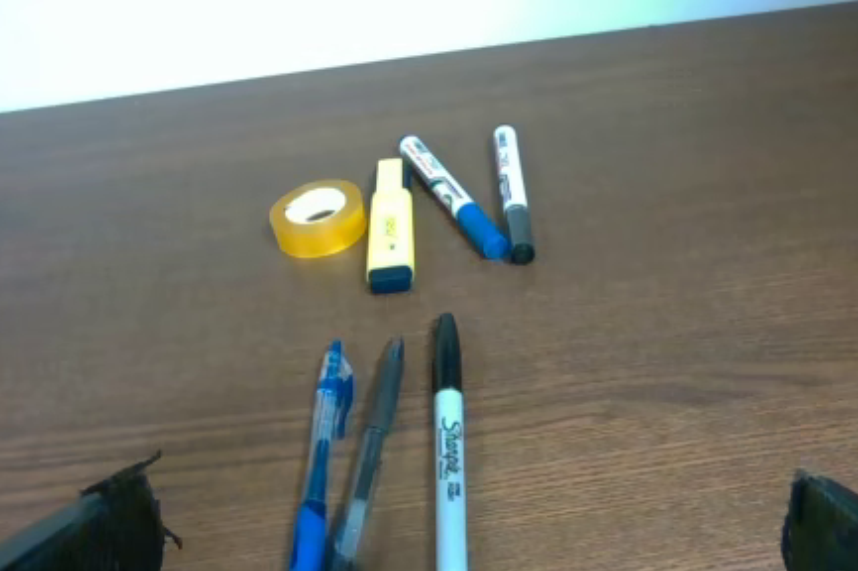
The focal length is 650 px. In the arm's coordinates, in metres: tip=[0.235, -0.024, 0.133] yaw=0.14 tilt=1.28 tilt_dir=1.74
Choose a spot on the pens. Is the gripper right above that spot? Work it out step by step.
Pens: pixel (450, 534)
Going straight down, the gripper lands: below the image
Offset right in the image ~ -0.022 m
Offset up in the image ~ 0.066 m
Image right, in the arm's axes = (cos(yaw), sin(yaw)) = (cos(0.14), sin(0.14)) = (0.990, 0.140)
Image up, in the arm's axes = (-sin(yaw), cos(yaw)) = (-0.140, 0.990)
Move = offset right * image right + offset up * image up = -0.022 * (0.990, 0.140) + 0.066 * (-0.140, 0.990) = (-0.031, 0.062) m
New position = tip + move = (0.235, -0.024) + (-0.031, 0.062) = (0.204, 0.038) m
Distance to move = sqrt((-0.031)**2 + 0.062**2) = 0.069 m
Lined up (within 0.02 m)? 0.069 >= 0.02, so no
